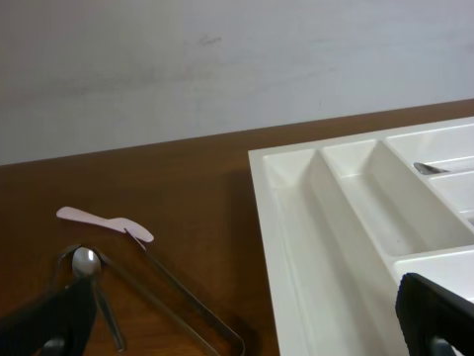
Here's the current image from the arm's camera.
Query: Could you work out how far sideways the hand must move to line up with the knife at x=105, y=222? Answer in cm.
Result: About 19.0 cm left.
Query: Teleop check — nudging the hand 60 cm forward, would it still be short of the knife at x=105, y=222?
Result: no
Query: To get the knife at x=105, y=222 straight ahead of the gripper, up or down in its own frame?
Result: Move the gripper down.
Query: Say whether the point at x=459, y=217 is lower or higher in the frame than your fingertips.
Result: The point at x=459, y=217 is higher in the frame.
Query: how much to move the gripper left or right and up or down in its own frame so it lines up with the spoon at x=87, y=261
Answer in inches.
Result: Move the gripper 6.8 in left and 6.2 in down.
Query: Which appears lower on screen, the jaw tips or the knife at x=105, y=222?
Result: In the frame, the jaw tips appear lower than the knife at x=105, y=222.
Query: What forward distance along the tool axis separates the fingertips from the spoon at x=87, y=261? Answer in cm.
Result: Roughly 19.7 cm.
